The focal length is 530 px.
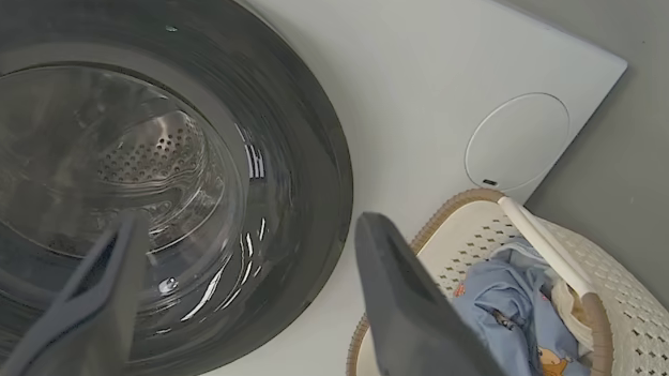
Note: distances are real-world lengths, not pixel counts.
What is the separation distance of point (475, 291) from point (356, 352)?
0.550 feet

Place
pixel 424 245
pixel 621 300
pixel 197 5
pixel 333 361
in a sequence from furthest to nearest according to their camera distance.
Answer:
pixel 333 361 > pixel 424 245 > pixel 621 300 > pixel 197 5

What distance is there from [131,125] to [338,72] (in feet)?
0.624

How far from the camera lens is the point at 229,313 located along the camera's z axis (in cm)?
53.3

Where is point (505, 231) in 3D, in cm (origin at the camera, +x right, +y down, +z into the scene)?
(15.7, 4.0, 54.6)

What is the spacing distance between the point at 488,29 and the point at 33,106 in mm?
387

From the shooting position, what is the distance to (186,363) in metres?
0.559

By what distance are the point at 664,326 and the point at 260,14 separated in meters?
0.372

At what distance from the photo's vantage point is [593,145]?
57.3cm

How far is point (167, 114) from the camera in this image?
0.457 metres

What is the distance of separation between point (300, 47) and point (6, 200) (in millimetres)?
307

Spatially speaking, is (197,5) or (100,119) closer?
(197,5)

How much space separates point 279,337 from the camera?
617 mm

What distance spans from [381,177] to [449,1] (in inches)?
6.71

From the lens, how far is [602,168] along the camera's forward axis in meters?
0.561

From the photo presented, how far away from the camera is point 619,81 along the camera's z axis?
56.3cm

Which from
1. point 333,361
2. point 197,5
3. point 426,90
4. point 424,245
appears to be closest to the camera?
point 197,5

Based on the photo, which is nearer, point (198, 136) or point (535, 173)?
point (198, 136)

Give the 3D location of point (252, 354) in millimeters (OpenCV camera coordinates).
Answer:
(-96, 190, 620)

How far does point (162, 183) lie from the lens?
504mm

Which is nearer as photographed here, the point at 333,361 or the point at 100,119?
the point at 100,119

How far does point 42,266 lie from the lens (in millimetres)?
508

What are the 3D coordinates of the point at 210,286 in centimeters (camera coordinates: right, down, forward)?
(-12.4, 9.9, 52.8)
